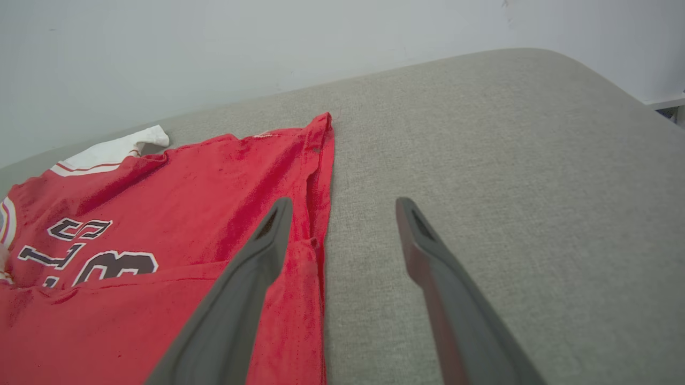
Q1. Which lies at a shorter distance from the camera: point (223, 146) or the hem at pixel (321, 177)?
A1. the hem at pixel (321, 177)

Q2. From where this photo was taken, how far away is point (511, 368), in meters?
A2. 0.051 meters

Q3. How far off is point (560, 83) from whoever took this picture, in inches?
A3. 11.0 inches

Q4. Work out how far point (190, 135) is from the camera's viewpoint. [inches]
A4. 13.6 inches

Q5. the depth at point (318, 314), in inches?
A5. 6.1 inches

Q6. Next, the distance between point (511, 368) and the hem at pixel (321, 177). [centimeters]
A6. 19.0 centimeters

